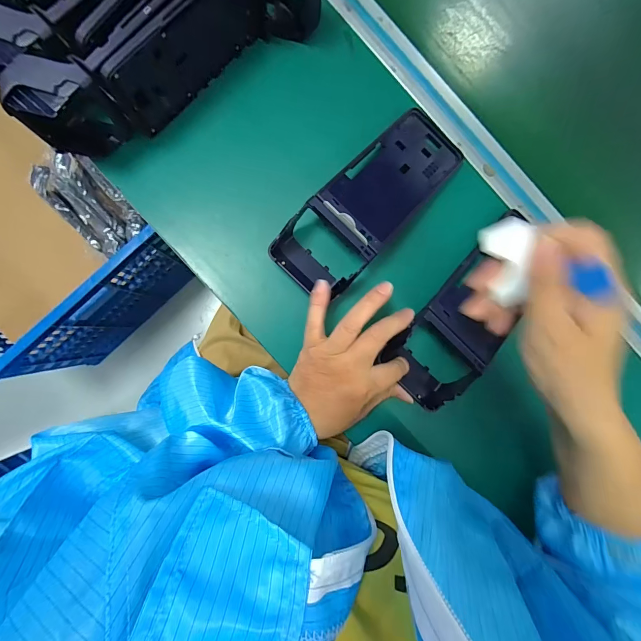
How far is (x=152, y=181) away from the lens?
1.099ft

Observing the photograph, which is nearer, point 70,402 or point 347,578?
point 347,578

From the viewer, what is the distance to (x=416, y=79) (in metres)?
0.366

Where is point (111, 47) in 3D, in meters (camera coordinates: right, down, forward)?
(-0.160, -0.209, 0.257)

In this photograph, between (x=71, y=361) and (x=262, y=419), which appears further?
(x=71, y=361)

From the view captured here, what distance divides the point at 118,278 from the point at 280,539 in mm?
740

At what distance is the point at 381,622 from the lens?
0.564 feet

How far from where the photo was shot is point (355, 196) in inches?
12.73

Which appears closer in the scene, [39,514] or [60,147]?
[39,514]

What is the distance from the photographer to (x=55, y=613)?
5.24 inches

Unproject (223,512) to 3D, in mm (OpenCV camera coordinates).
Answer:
(-49, 97, 170)

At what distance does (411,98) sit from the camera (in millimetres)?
358

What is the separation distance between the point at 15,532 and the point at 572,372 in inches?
13.54

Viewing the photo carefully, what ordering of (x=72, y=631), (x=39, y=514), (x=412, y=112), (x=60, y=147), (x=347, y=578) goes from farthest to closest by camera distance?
(x=412, y=112) > (x=60, y=147) > (x=39, y=514) > (x=347, y=578) > (x=72, y=631)

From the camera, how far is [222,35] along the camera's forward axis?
0.318 m

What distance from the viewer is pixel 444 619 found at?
0.431ft

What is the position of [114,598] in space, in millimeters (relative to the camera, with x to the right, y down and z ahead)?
(-84, 113, 137)

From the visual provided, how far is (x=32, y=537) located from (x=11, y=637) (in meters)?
0.093

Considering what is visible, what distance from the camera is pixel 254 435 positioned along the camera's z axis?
266 mm

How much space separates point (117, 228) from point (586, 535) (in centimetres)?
84.7

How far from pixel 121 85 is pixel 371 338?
29.1 cm

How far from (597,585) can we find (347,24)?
1.764ft

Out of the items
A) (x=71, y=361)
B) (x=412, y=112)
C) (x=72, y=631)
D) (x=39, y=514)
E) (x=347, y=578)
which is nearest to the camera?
(x=72, y=631)
